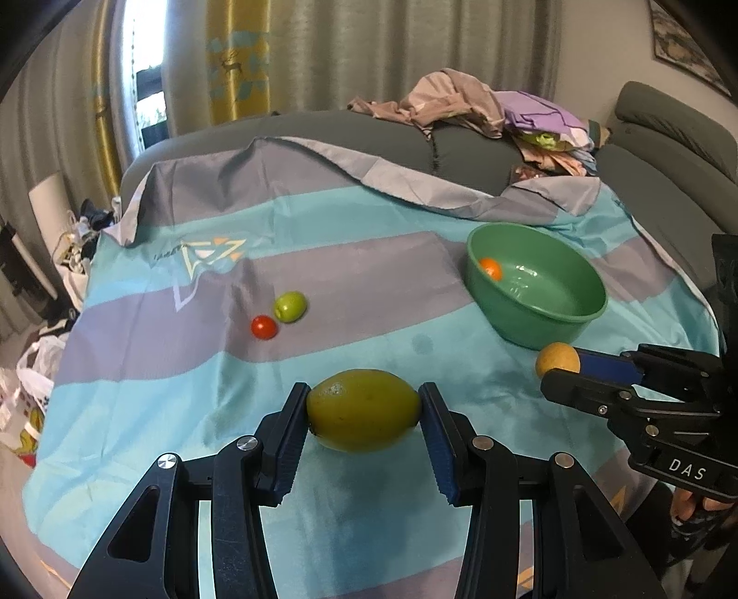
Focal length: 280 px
Q: Compared with the spot at pixel (267,207), is the spot at pixel (348,479) farther from the camera? Answer yes or no.
A: No.
Q: what is distance of the spot at pixel (479,270) to the camera
A: 286 millimetres.
Q: how far away is the spot at pixel (197,351) from the camera in this shot
A: 277 millimetres.
Q: Check which of the spot at pixel (483,254) and the spot at pixel (595,245) is farther from the camera.
A: The spot at pixel (595,245).
Q: Judging from the image, how far is the spot at pixel (483,254) from the spot at pixel (479,270)?
A: 107 millimetres.
Q: Estimate depth: the spot at pixel (503,138).
A: 601 millimetres.
Q: How distant is the spot at pixel (595,245) from the spot at pixel (503,138)?
A: 373 millimetres.
Q: Between the spot at pixel (267,207) and the spot at pixel (348,479), what's the distance?
A: 525 millimetres.
